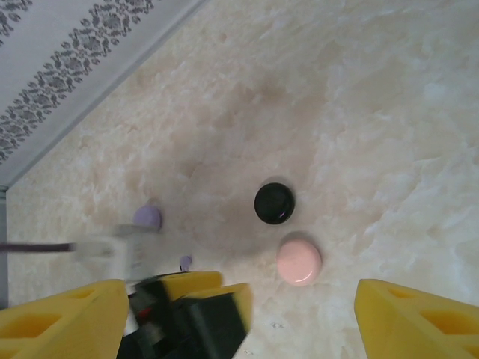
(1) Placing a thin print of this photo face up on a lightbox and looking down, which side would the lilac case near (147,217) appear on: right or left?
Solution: left
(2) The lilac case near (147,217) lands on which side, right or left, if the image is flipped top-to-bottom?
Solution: left
